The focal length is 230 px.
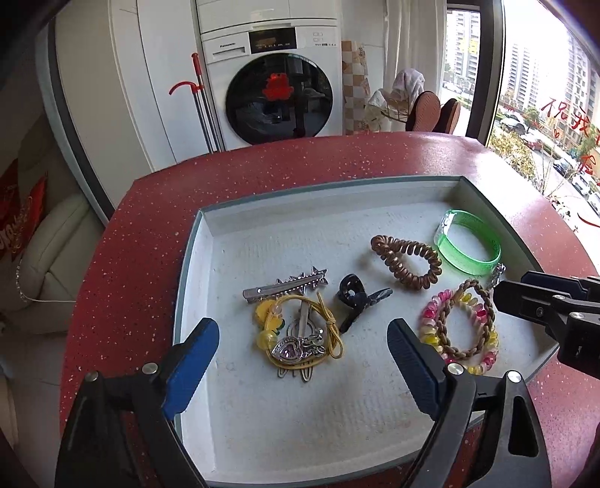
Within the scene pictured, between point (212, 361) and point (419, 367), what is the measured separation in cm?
12.9

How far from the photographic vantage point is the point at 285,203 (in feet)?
0.674

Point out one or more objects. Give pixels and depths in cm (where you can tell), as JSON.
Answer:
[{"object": "heart clip", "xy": [296, 338], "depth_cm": 14.1}, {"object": "brown coil tie", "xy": [407, 263]}, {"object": "silver star clip", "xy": [285, 287], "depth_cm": 16.3}, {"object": "cream sofa", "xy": [49, 255]}, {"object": "washing machine", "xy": [278, 86], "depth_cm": 80.8}, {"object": "window", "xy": [544, 113]}]

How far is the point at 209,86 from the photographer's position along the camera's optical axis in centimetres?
73.9

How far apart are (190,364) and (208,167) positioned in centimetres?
32.5

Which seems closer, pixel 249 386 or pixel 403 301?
pixel 249 386

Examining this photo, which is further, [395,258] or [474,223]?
[474,223]

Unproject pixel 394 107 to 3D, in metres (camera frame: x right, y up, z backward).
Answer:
(0.371, 0.601, -0.739)

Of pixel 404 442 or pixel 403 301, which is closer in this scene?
pixel 404 442

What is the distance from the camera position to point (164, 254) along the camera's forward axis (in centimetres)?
21.2

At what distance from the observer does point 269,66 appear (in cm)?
72.9

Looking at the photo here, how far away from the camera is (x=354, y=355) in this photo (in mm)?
135

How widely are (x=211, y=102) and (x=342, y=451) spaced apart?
1.145m

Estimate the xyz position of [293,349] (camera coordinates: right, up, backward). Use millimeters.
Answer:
(-6, -58, -137)

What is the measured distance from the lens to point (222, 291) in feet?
0.574

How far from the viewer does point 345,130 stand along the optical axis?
1.120 metres

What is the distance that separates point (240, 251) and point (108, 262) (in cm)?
18.9

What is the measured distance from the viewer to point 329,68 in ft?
2.625
